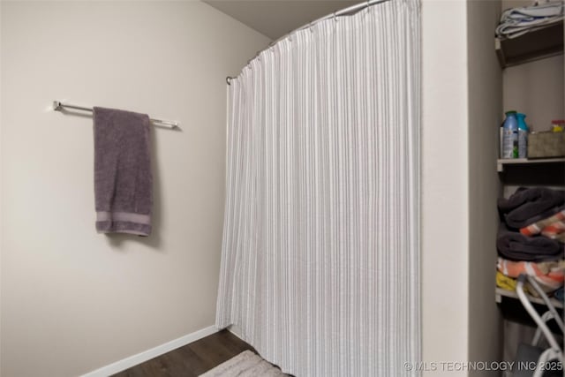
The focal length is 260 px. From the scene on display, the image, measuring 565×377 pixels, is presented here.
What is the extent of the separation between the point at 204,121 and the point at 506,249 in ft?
6.28

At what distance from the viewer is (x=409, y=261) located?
1.00m

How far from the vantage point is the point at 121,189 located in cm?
148

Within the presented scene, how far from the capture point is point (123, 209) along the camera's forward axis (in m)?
1.47

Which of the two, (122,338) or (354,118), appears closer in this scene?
(354,118)

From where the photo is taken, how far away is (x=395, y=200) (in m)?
1.03

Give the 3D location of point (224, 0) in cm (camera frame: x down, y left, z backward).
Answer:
(-135, 42, -184)

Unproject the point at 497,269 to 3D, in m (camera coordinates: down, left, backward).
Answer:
(0.38, -1.00, -1.19)

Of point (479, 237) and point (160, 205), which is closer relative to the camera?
point (479, 237)

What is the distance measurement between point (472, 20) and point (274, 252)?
1288 mm

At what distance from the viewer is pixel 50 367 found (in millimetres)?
1325

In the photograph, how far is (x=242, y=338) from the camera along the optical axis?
1.77m

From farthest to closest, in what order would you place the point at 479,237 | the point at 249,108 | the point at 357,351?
the point at 249,108 > the point at 357,351 > the point at 479,237

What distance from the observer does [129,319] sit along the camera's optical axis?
157 centimetres

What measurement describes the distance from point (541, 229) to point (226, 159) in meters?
1.86

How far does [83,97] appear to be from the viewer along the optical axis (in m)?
1.41

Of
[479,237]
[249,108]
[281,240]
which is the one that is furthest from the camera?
[249,108]

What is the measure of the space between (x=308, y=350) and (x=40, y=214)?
60.1 inches

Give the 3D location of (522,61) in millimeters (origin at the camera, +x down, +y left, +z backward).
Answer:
(-694, -1308, -1396)

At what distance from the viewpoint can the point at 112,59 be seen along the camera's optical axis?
4.91 ft

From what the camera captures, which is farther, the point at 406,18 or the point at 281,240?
the point at 281,240

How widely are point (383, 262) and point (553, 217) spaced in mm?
783

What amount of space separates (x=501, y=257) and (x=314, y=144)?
1019 mm
